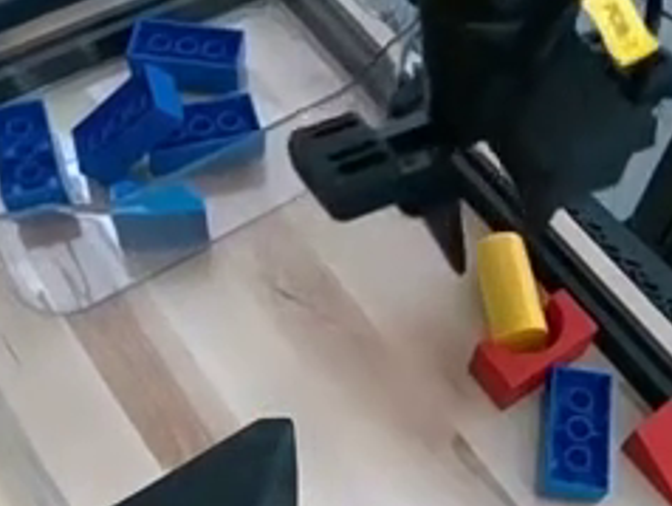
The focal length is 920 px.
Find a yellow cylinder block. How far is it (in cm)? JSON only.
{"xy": [504, 269], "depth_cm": 48.9}
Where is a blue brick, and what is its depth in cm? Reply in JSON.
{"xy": [580, 388], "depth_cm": 46.4}
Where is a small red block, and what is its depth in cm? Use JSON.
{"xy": [667, 450], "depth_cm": 46.0}
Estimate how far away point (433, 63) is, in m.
0.386
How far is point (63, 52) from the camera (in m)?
0.540
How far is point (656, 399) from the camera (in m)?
0.485
